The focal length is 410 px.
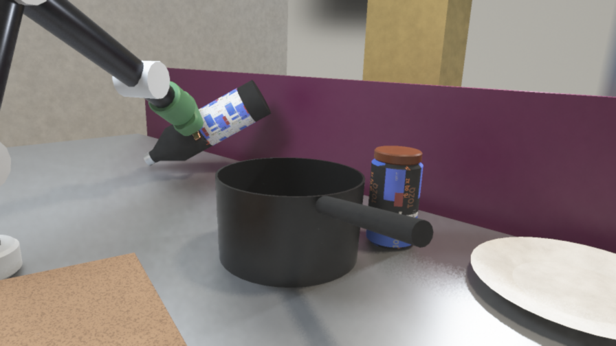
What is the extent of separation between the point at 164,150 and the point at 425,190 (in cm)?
57.8

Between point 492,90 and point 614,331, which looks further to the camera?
point 492,90

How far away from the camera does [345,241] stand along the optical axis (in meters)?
0.513

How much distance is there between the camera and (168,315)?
39.7 centimetres

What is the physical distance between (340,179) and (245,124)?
0.394m

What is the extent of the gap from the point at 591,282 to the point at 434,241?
203mm

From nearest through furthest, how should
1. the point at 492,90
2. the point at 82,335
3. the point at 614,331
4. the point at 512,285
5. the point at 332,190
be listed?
the point at 82,335, the point at 614,331, the point at 512,285, the point at 332,190, the point at 492,90

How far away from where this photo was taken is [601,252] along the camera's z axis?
0.584 m

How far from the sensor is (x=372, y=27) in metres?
2.211

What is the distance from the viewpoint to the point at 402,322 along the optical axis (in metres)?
0.437

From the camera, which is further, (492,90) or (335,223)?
(492,90)

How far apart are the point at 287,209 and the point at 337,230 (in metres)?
0.071

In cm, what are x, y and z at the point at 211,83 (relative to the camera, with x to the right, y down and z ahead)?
(-27.8, -25.8, 119.4)

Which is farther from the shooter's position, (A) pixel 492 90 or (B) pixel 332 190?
(A) pixel 492 90

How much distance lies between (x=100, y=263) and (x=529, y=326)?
486 mm

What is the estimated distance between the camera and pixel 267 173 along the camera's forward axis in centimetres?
65.1

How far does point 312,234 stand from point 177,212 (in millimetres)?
337

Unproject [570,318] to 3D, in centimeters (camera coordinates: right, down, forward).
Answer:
(27.8, 15.4, 43.8)

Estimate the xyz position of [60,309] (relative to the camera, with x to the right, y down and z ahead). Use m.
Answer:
(-0.238, 0.132, 0.399)

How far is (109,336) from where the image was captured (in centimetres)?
36.4

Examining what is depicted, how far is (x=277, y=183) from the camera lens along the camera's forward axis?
2.166ft

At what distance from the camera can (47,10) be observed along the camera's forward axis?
52.8 cm

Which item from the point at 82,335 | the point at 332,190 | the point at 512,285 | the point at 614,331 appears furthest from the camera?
the point at 332,190
